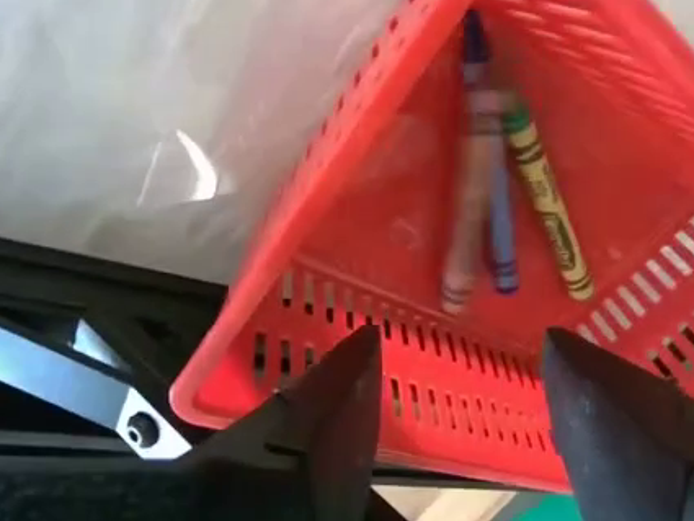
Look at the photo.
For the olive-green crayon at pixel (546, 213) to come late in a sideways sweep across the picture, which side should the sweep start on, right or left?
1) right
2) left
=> 2)
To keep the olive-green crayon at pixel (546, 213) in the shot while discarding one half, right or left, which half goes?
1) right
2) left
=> 2)
